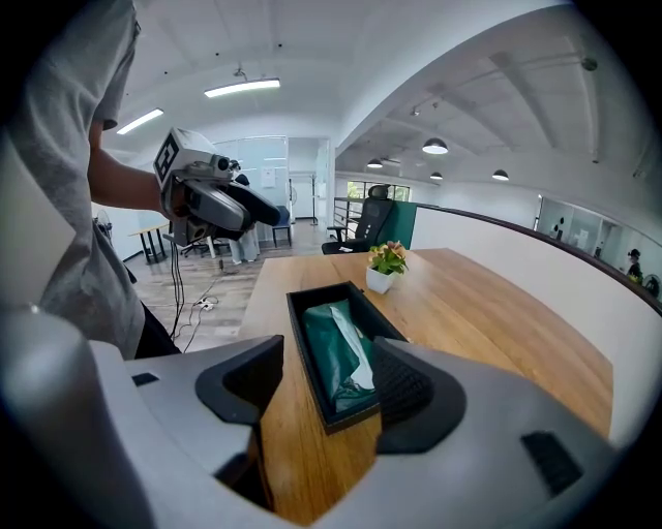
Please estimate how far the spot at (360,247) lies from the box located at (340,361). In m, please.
It comes to 1.532m.

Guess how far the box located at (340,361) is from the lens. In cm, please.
Somewhere near 16.2cm.

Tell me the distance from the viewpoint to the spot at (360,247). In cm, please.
I'd estimate 164.1cm.

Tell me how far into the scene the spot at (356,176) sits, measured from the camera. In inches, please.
The spot at (356,176) sits about 193.2in away.

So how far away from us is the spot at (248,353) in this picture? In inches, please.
2.9in or so.

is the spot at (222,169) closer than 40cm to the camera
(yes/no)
Yes

